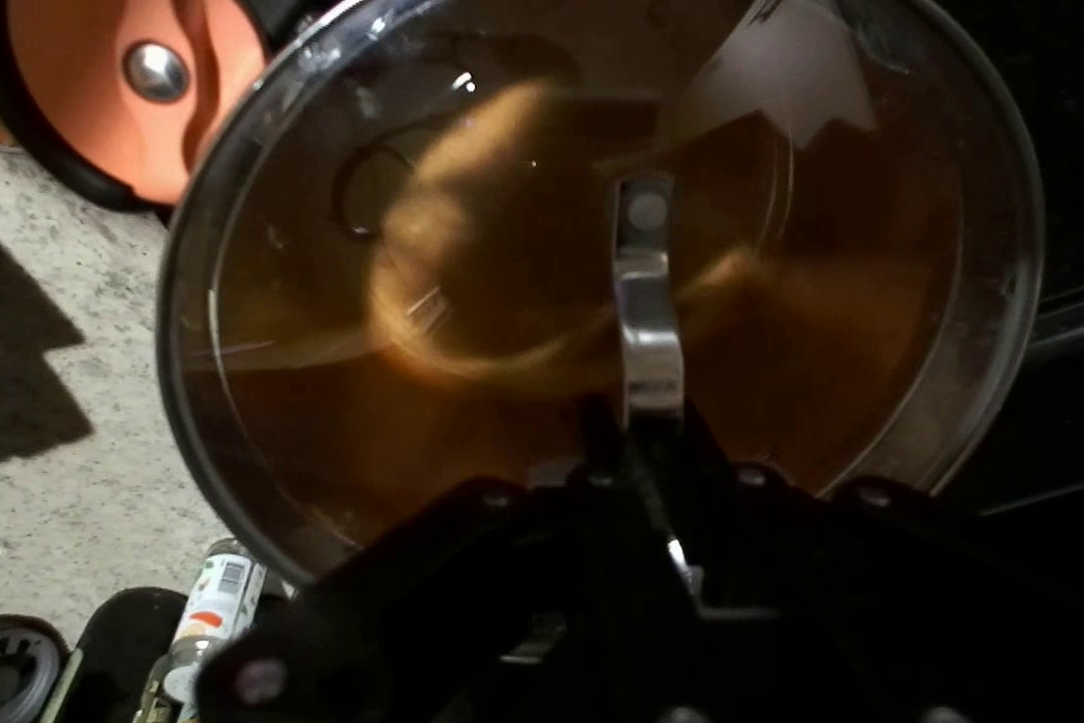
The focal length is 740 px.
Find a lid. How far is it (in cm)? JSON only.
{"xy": [390, 339], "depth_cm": 23.4}
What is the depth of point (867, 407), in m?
0.214
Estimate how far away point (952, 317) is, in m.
0.202
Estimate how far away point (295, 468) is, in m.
0.218
